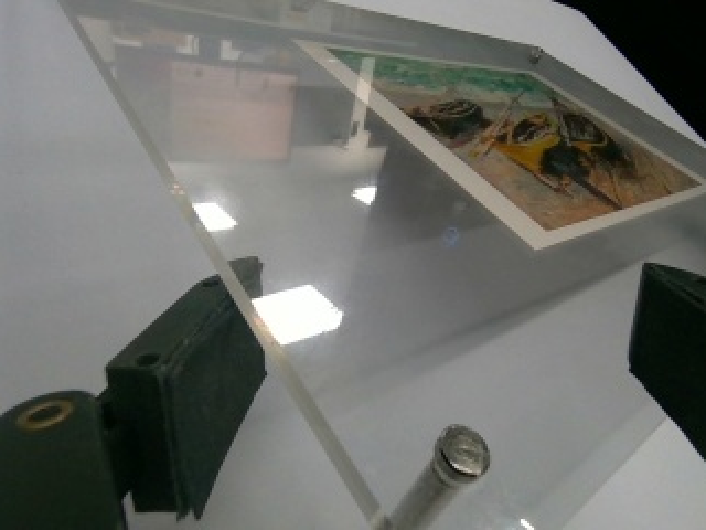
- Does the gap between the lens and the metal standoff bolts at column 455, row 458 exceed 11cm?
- no
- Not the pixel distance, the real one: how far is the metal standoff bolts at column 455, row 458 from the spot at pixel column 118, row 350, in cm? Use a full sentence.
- The distance of the metal standoff bolts at column 455, row 458 from the spot at pixel column 118, row 350 is about 10.0cm.
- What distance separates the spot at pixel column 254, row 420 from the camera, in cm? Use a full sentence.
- The camera is separated from the spot at pixel column 254, row 420 by 12.9cm.
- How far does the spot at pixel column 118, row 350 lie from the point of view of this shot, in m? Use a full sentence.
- The estimated depth of the spot at pixel column 118, row 350 from the camera is 0.126m.
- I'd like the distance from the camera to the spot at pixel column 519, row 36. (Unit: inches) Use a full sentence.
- Along the camera's viewing axis, the spot at pixel column 519, row 36 is 15.7in out.
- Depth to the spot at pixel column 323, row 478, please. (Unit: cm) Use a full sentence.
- Relative to the camera, the spot at pixel column 323, row 478 sits at a depth of 12.6cm.
